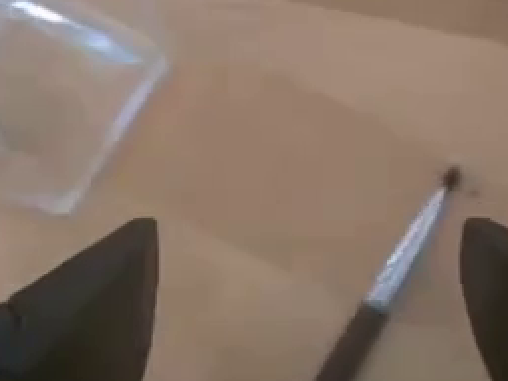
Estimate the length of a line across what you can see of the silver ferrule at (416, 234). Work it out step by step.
Real size ~ 3.2 cm
Edge pixels: (375, 306), (444, 187)
Size in the image = sqrt((444 - 375)**2 + (306 - 187)**2) = 138 px
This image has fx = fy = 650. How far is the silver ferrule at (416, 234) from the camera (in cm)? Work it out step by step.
Distance = focal length * real size / size in the image = 650 * 3.2 / 138 = 15.1 cm
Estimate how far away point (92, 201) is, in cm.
15.9
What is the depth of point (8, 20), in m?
0.192
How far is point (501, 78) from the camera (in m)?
0.161
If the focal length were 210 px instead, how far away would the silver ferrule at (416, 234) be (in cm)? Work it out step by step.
Distance = focal length * real size / size in the image = 210 * 3.2 / 138 = 4.9 cm
